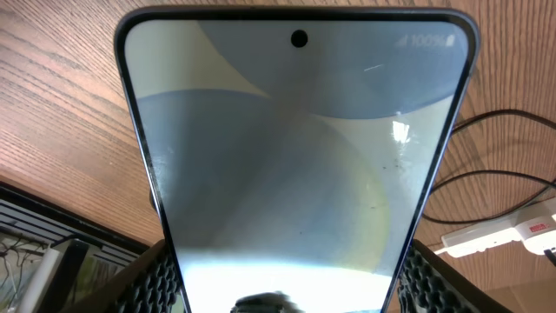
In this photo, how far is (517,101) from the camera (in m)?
0.279

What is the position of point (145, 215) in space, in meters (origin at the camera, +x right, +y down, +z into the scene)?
(-0.184, 0.080, 0.388)

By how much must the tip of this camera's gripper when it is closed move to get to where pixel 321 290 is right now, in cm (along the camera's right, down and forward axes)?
(1.6, 1.2, 0.1)

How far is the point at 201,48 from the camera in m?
0.056

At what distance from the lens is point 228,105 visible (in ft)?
0.204

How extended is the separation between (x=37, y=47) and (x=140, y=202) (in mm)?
209

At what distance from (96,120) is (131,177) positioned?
8.6 centimetres

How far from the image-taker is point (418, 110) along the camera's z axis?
6.3 centimetres

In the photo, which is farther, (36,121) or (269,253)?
(36,121)

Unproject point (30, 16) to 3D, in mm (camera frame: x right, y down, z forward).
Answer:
(-174, -98, 197)

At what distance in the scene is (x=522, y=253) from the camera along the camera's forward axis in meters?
0.574

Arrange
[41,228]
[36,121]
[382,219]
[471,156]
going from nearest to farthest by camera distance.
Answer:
[382,219] → [36,121] → [471,156] → [41,228]

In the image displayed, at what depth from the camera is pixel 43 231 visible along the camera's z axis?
372 mm

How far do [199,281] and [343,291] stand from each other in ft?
0.161

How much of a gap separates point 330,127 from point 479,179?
401mm

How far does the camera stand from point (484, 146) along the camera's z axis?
0.325 meters

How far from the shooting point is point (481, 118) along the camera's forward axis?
0.956 ft

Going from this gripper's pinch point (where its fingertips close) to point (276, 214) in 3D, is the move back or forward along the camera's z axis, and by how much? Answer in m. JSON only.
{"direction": "back", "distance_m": 0.017}

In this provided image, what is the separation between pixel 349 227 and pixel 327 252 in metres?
0.012

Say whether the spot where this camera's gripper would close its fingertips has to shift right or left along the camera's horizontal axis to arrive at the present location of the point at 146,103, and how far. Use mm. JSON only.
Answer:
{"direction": "left", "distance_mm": 28}

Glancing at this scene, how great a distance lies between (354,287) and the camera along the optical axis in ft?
0.313

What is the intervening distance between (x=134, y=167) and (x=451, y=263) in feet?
2.070

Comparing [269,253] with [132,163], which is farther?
[132,163]

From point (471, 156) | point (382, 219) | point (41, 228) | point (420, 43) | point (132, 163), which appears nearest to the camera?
point (420, 43)

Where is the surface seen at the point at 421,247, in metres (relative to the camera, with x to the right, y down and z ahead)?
(0.043, 0.027, 0.084)

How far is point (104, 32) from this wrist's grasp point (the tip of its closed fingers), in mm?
211

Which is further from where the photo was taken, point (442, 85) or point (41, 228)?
point (41, 228)
